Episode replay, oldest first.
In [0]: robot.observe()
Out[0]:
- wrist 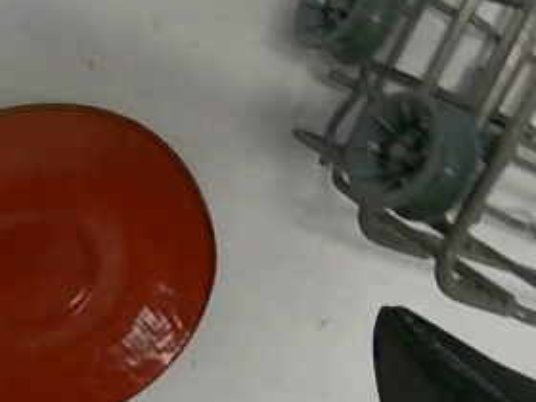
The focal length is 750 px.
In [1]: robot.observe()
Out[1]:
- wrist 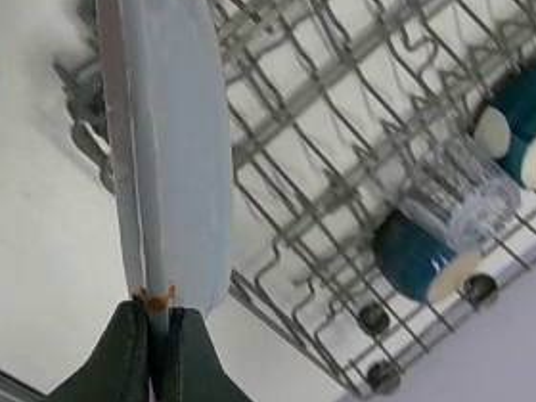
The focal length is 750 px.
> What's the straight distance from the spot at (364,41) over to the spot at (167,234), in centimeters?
40.3 centimeters
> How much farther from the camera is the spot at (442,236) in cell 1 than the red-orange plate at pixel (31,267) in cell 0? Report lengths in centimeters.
35.9 centimeters
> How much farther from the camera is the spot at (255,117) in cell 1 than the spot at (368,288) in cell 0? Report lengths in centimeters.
19.3 centimeters
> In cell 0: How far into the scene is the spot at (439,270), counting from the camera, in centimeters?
19.5 centimeters
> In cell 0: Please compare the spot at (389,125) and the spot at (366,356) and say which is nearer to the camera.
the spot at (389,125)
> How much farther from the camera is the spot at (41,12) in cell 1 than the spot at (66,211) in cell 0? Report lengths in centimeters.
15.2 centimeters
